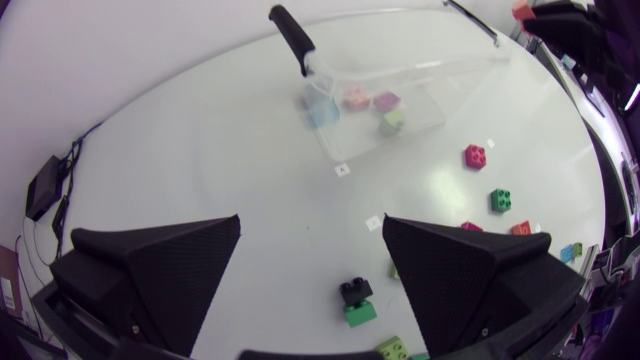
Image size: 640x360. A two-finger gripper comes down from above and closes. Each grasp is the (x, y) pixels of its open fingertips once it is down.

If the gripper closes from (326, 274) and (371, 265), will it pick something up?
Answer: No

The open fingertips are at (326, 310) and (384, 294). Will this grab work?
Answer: Yes

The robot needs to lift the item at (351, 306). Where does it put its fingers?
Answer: [[332, 304], [377, 293]]

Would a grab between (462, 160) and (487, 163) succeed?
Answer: Yes

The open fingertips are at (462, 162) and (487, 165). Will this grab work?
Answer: Yes

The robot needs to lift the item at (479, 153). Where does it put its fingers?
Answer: [[461, 159], [487, 162]]

